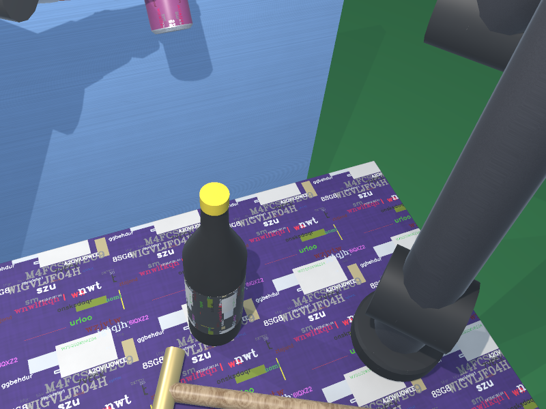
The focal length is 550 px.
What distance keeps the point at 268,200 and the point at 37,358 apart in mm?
422

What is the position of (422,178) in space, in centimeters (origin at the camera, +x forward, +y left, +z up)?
(200.0, -54.5, 9.6)

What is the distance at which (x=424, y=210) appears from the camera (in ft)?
6.267

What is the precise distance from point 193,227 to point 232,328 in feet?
0.677

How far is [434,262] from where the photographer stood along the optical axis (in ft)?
1.950

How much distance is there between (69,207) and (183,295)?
43.5cm

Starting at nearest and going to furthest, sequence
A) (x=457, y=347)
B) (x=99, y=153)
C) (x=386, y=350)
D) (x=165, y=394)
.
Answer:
(x=165, y=394) < (x=386, y=350) < (x=457, y=347) < (x=99, y=153)

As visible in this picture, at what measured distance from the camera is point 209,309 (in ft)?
2.210

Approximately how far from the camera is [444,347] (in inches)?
25.82

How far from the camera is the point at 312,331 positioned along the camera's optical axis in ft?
2.597

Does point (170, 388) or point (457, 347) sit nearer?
point (170, 388)

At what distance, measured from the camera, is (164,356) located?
0.732 meters

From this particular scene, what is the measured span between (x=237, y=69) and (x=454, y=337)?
1.993ft

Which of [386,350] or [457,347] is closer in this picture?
[386,350]

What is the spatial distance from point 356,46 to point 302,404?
2005 millimetres

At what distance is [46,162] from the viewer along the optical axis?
99.5 cm

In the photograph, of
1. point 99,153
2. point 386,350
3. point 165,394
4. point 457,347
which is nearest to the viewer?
point 165,394

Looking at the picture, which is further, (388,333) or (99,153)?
(99,153)

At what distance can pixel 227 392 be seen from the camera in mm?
705

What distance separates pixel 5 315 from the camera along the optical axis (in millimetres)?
768

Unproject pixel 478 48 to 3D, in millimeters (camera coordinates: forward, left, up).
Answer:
(546, -205, 156)

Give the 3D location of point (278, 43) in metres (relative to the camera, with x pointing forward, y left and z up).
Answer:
(0.991, -0.009, 0.291)

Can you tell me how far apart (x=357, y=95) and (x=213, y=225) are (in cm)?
178.8
